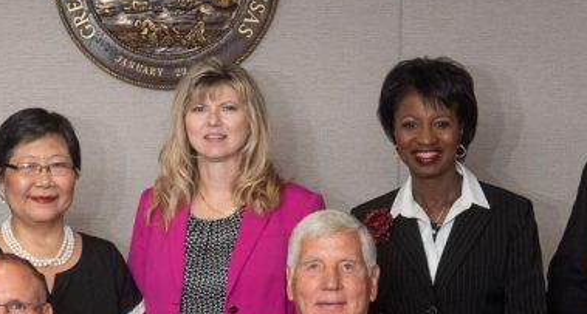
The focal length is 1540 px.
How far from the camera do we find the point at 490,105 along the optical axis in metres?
5.33

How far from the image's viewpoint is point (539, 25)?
534cm

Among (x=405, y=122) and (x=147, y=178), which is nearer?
(x=405, y=122)

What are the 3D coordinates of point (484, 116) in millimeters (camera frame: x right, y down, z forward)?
(646, -136, 5341)

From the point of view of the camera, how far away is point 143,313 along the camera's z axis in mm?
4060

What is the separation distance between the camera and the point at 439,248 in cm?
420

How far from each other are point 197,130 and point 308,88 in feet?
4.04

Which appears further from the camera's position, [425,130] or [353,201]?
[353,201]

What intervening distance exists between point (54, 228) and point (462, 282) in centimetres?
109

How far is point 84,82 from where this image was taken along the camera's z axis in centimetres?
522

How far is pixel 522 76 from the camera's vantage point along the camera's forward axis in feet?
17.5

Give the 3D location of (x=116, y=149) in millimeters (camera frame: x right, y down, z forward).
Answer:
(-602, -27, 5236)

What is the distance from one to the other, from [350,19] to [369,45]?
0.36 feet

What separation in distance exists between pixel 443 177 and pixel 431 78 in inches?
11.1

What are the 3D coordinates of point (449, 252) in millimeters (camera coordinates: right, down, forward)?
(416, 257, 4167)

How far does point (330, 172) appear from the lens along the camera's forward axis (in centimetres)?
531

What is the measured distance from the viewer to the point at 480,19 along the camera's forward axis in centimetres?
532

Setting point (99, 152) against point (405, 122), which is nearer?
point (405, 122)

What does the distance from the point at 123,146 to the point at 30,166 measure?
52.6 inches

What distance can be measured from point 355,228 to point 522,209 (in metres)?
0.84

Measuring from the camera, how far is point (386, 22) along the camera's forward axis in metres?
5.31
